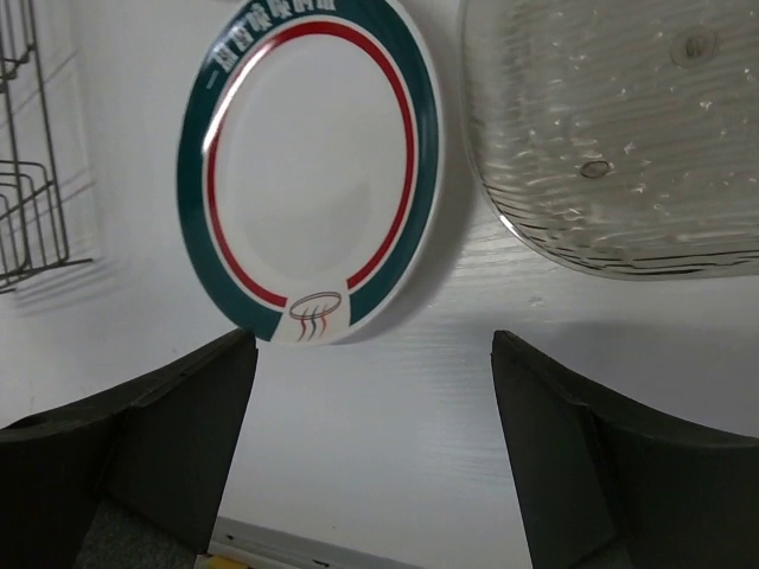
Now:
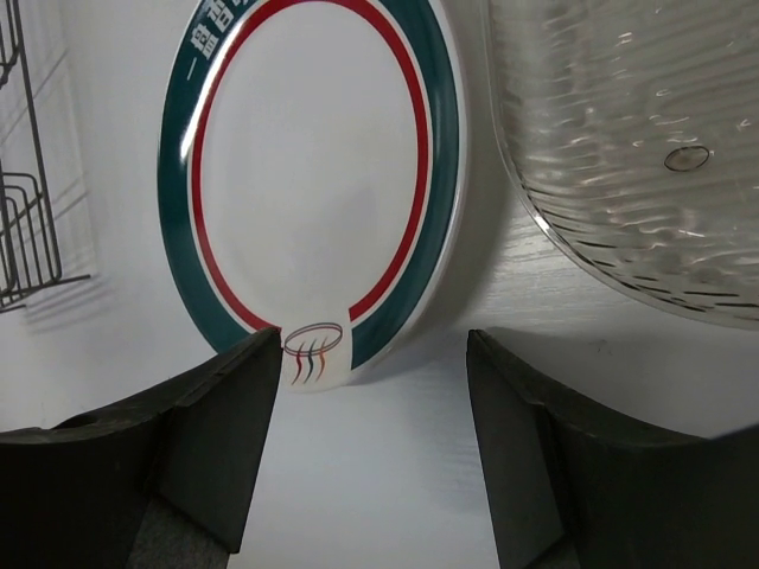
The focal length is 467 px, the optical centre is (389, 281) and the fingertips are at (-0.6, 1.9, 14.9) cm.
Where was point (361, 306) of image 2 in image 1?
[357, 277]
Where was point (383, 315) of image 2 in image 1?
[375, 284]
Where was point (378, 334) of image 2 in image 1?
[371, 298]
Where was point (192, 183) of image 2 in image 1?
[209, 174]
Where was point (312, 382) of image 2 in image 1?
[315, 338]
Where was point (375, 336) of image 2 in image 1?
[368, 300]
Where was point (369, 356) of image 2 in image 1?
[364, 315]
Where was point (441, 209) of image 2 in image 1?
[424, 203]
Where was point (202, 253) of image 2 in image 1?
[215, 235]
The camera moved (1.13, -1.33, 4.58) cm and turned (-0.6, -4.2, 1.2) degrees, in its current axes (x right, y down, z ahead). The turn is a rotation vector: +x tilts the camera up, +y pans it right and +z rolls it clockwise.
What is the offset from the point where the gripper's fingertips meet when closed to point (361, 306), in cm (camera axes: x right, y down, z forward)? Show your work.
Same point in image 1: (357, 277)
Lens distortion: small
With the camera's turn undone = (357, 277) rotated by (0.6, 4.2, -1.2) degrees = (391, 272)
Parallax in y = 272 − 306 = -34 px
Pixels from centre = 272 − 281 = -9 px
Depth = (focal length × move down − pixels from centre × move ahead) / parallax = (467 × (-1.33) − (-9) × 4.58) / (-34) = (-621.11 − (-41.22)) / (-34) = -579.89 / (-34) = 17.1 cm
Right of the camera = (x − centre x) × depth / focal length = (361 − 389) × 17.1 / 467 = -1.0 cm
Down from the camera = (y − centre y) × depth / focal length = (306 − 281) × 17.1 / 467 = 0.9 cm
Offset = (right, down, depth) − fingertips = (-1.0, 0.9, 17.1) − (-0.6, 1.9, 14.9) = (-0.4, -1.0, 2.2) cm
Would closing now pinch that exact spot? no
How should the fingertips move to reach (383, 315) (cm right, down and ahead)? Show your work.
Same point in image 1: (375, 284)
Lens distortion: small
With the camera's turn undone = (375, 284) rotated by (0.6, 4.2, -1.2) degrees = (409, 279)
Parallax in y = 279 − 315 = -36 px
Pixels from centre = 279 − 281 = -2 px
Depth = (focal length × move down − pixels from centre × move ahead) / parallax = (467 × (-1.33) − (-2) × 4.58) / (-36) = (-621.11 − (-9.16)) / (-36) = -611.95 / (-36) = 17.0 cm
Right of the camera = (x − centre x) × depth / focal length = (383 − 389) × 17.0 / 467 = -0.2 cm
Down from the camera = (y − centre y) × depth / focal length = (315 − 281) × 17.0 / 467 = 1.2 cm
Offset = (right, down, depth) − fingertips = (-0.2, 1.2, 17.0) − (-0.6, 1.9, 14.9) = (0.4, -0.7, 2.1) cm
Would closing now pinch that exact spot? no
